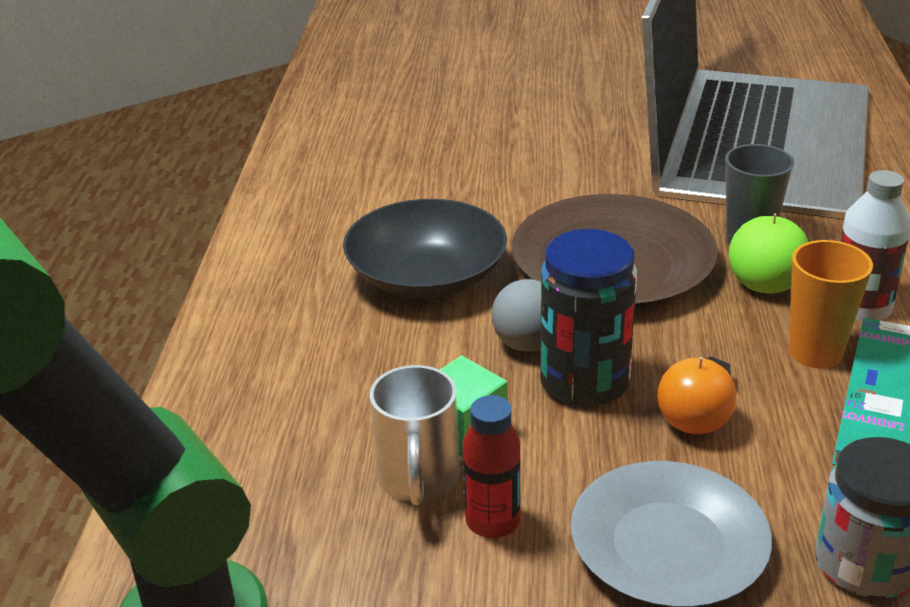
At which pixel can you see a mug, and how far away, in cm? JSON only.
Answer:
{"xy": [417, 436], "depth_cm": 90.6}

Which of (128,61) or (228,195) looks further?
(128,61)

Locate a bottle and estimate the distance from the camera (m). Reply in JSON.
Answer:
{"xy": [880, 240], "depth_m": 1.081}

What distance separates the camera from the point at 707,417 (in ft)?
3.20

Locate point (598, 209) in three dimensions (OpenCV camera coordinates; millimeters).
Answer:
(155, -102, 1285)

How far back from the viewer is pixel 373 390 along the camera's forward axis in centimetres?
93.6

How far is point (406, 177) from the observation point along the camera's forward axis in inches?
54.68

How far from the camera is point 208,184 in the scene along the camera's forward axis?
3.15 metres

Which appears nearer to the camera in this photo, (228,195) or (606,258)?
(606,258)

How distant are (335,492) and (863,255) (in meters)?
0.50

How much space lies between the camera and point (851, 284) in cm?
101.4

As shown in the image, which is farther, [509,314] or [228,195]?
[228,195]

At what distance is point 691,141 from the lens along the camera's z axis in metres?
1.41

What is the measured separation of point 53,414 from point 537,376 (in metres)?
0.52

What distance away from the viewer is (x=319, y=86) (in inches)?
62.99

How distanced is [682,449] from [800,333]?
0.545ft

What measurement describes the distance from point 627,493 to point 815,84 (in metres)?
0.80

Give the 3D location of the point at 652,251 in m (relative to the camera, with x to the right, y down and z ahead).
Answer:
(0.205, -0.054, 1.236)

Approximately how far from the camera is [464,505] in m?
0.95
